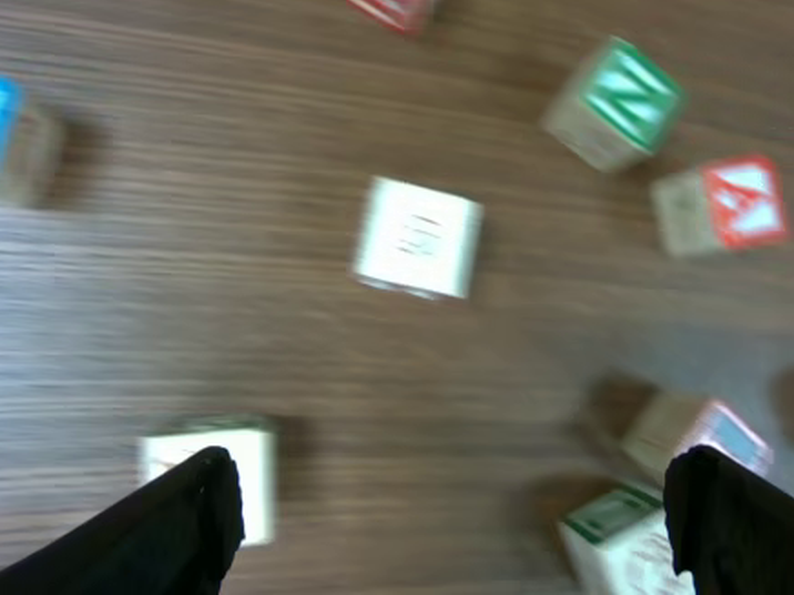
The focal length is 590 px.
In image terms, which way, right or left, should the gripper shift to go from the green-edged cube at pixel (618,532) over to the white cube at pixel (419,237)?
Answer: left
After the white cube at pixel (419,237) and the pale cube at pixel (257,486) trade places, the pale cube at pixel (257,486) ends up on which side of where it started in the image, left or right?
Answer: right
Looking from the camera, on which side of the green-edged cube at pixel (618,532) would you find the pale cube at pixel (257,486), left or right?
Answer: left
